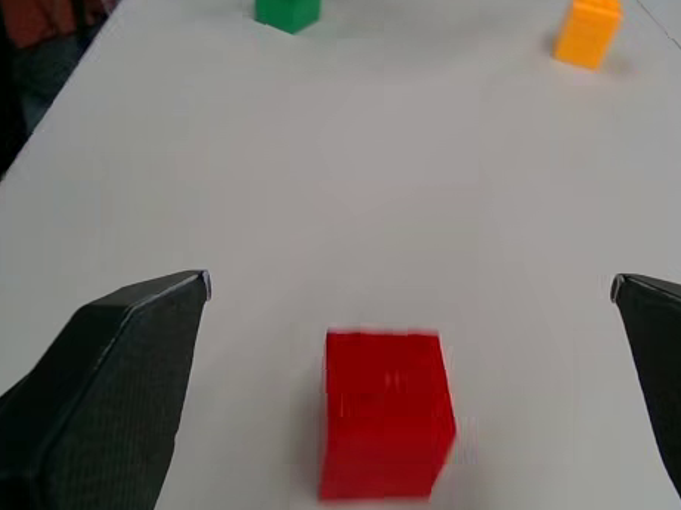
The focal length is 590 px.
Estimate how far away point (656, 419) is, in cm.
8.6
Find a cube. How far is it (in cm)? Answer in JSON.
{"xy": [389, 407], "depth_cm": 14.2}
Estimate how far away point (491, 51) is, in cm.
37.8
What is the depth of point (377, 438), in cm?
13.8
